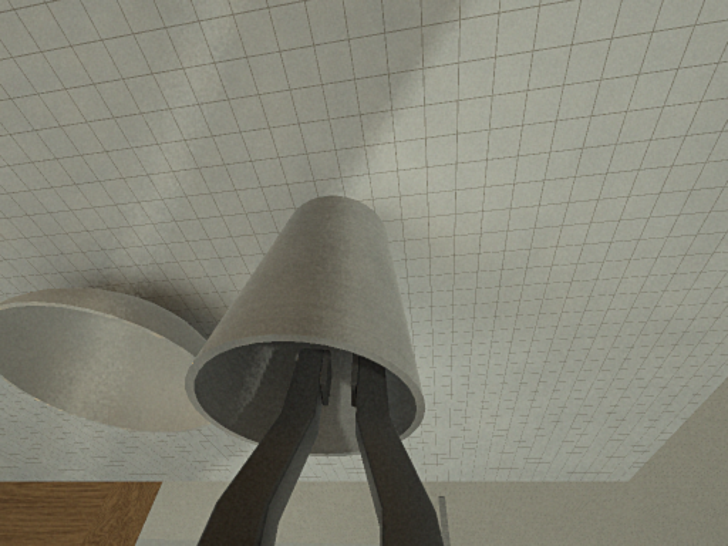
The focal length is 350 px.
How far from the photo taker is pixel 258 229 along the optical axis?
19.8cm

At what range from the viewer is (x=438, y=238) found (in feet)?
0.64

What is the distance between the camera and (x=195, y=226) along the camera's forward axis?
0.20 meters

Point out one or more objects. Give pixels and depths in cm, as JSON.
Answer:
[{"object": "bowl", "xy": [101, 357], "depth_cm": 28.0}, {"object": "cup", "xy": [314, 303], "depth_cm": 10.8}]

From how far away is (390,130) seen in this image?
158 millimetres

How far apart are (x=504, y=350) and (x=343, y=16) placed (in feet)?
0.76

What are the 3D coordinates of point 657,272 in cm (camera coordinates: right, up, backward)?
(17.3, 0.0, -20.4)

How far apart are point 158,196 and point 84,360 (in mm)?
180

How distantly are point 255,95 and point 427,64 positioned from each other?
7.4cm

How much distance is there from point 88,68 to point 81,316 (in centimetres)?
18.0

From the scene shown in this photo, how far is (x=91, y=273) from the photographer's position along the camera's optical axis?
22.8 cm

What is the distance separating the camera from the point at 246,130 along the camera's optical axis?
16.1cm

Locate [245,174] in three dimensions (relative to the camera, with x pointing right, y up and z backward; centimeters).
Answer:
(-6.0, 5.0, -17.6)

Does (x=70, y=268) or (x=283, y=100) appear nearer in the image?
(x=283, y=100)

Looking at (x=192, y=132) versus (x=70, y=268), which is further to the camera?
(x=70, y=268)

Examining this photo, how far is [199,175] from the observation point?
0.18 metres

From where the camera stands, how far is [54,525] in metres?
1.46
